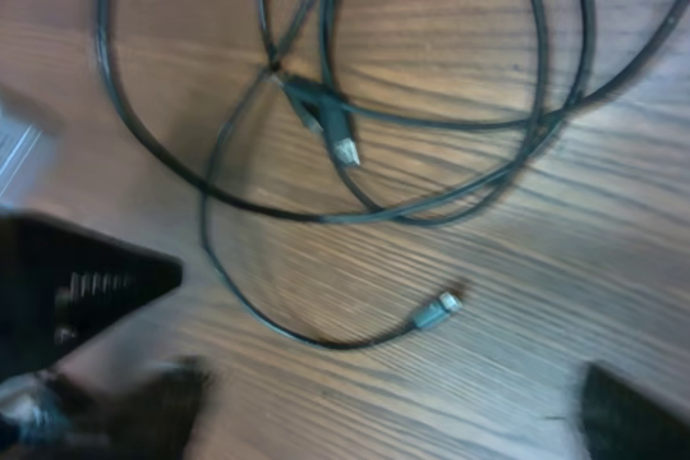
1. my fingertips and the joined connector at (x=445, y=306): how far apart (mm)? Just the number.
121
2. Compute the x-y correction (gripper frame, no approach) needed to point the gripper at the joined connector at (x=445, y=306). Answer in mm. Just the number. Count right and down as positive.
24, 53
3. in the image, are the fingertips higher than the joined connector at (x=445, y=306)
no
